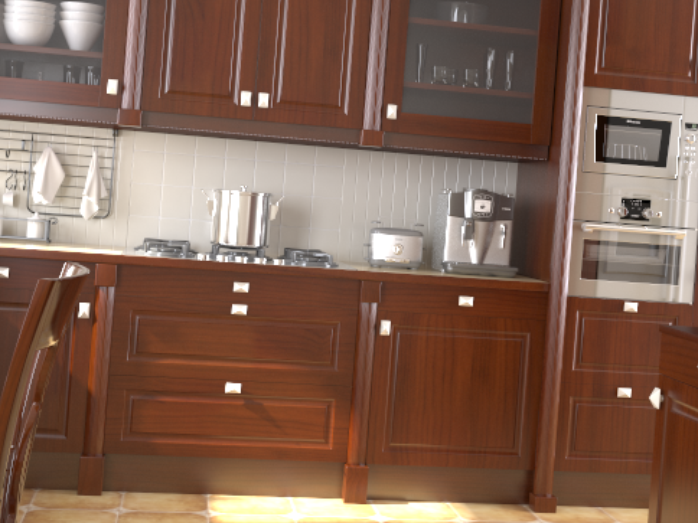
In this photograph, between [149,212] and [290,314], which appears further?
[149,212]

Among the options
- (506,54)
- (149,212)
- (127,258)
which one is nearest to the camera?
(127,258)

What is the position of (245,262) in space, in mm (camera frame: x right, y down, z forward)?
(-351, 4, 4388)

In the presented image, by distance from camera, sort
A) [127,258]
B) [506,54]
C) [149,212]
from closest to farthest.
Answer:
[127,258]
[506,54]
[149,212]

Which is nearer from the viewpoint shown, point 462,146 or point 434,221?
point 462,146

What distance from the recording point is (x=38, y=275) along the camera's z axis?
433cm

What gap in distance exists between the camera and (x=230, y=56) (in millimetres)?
4489

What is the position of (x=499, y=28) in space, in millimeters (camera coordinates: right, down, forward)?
(551, -855, 4616)

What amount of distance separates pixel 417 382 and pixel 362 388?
0.66 ft

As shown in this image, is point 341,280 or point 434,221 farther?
point 434,221

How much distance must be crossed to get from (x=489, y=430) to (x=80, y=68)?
6.29ft

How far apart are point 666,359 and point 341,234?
6.84ft

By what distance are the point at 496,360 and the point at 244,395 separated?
2.96ft

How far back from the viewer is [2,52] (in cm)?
439

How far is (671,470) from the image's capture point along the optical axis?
309 centimetres

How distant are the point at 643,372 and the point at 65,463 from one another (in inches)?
81.5

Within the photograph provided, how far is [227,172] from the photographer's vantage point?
4970 millimetres

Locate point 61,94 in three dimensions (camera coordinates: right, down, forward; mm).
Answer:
(-987, -577, 4421)

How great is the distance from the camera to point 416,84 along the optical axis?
15.0 ft

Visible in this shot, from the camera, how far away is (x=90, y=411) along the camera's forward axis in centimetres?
436

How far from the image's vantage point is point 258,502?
441 centimetres

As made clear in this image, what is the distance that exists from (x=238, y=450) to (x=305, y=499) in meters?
0.29

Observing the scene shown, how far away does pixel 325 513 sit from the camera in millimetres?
4313
